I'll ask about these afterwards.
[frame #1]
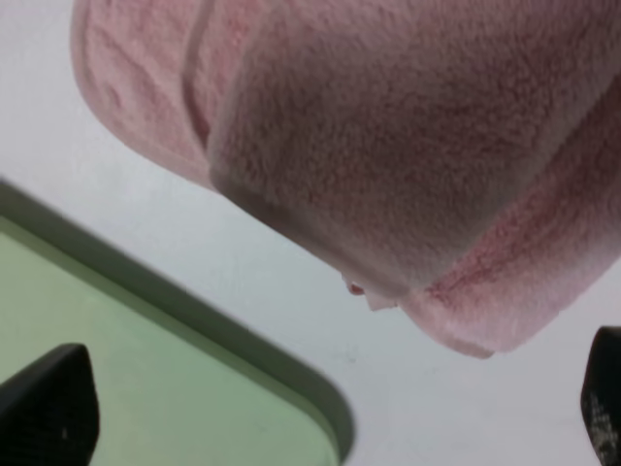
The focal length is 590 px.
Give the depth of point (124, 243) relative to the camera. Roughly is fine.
~21 cm.
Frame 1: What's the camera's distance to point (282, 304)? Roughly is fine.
~21 cm.
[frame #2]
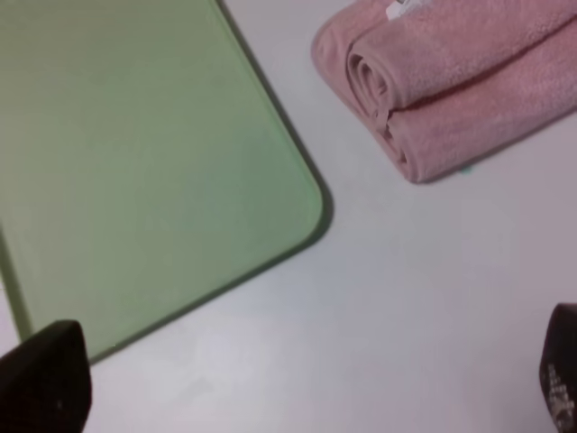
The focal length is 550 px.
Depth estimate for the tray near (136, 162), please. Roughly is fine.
~46 cm.
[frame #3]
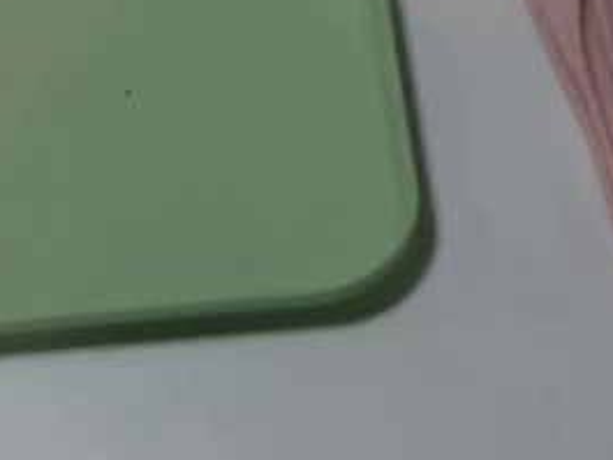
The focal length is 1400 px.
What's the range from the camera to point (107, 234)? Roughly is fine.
~42 cm.
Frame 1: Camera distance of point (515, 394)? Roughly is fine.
~21 cm.
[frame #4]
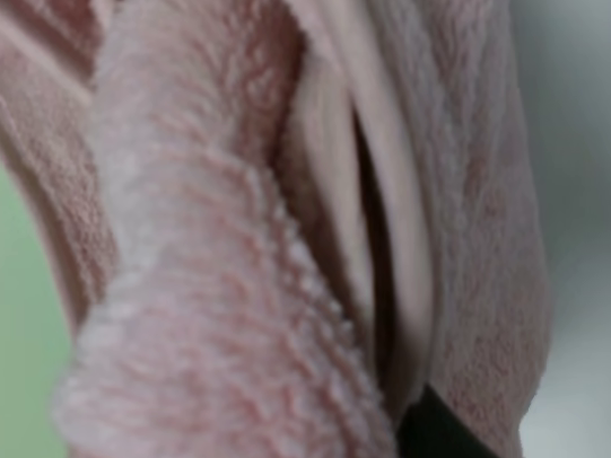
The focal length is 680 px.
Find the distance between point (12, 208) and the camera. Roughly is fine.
~26 cm.
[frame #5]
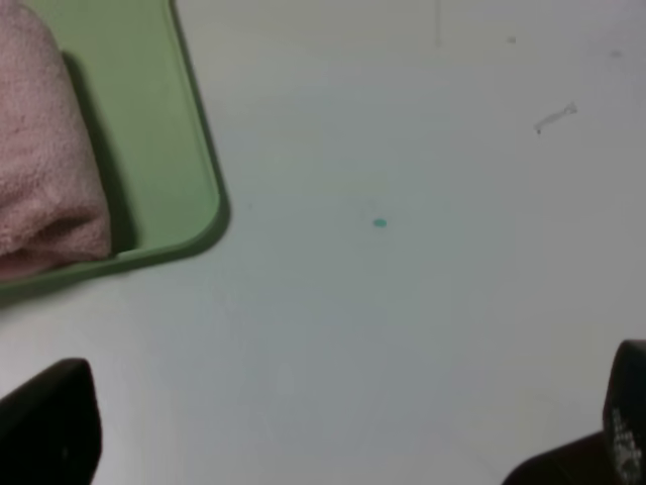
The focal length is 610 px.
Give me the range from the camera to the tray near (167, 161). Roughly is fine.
~41 cm.
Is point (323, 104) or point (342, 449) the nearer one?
Point (342, 449).
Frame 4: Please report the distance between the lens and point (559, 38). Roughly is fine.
~26 cm.
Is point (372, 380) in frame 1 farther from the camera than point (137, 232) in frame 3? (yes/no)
No.
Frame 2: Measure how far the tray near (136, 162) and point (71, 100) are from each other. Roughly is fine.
~9 cm.
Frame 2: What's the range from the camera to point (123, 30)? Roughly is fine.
~50 cm.
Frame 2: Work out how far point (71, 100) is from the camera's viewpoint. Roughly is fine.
~50 cm.
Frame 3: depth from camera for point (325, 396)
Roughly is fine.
~39 cm.
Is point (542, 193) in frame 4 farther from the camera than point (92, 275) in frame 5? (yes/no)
No.
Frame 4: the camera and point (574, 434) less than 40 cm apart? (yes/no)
Yes.
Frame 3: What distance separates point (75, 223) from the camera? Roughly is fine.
~42 cm.
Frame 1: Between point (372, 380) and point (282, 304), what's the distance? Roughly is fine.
~4 cm.
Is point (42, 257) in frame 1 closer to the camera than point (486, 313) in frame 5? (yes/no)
Yes.
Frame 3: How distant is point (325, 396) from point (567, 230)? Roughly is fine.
~9 cm.
